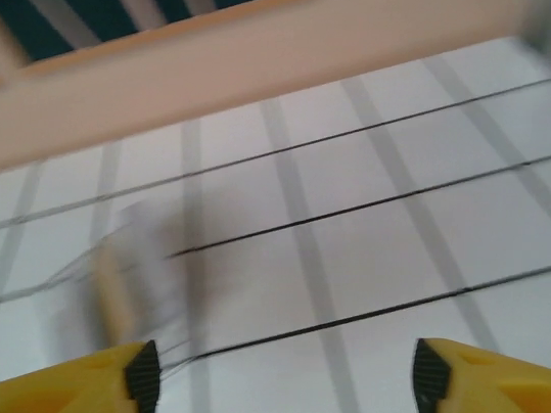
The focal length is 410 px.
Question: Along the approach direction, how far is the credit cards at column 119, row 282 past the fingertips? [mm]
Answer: 166

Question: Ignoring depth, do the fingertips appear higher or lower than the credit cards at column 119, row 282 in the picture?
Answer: lower

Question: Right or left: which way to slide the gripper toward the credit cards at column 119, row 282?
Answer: left

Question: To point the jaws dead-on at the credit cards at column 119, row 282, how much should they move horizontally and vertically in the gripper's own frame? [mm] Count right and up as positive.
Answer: [-115, -99]

